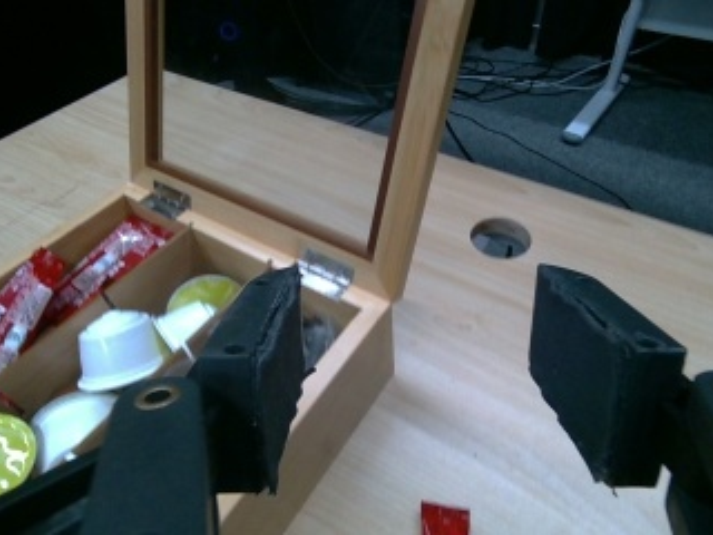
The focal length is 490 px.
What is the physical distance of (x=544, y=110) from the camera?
171.0cm

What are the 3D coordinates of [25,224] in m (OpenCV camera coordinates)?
(-0.303, -0.040, 0.455)

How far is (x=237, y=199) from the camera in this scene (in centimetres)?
31.5

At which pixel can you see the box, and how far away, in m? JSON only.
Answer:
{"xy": [353, 368], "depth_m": 0.257}

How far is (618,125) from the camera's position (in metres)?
1.61

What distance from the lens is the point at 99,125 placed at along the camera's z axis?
1.863 feet

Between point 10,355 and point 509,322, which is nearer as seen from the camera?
point 10,355

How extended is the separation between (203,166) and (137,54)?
8.2 cm

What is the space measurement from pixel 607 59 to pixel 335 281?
2.08 m

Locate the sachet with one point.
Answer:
[444, 520]

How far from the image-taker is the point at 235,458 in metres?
0.07

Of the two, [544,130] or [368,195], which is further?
[544,130]

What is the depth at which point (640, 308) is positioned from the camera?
339 millimetres

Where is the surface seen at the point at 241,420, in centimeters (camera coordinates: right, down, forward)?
(-1.7, 2.2, 7.1)

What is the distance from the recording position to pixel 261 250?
0.30 m

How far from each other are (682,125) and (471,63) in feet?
2.76

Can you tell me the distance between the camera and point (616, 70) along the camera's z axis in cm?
165.8

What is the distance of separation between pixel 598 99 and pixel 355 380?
69.53 inches

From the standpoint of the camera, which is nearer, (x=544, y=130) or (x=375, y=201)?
(x=375, y=201)
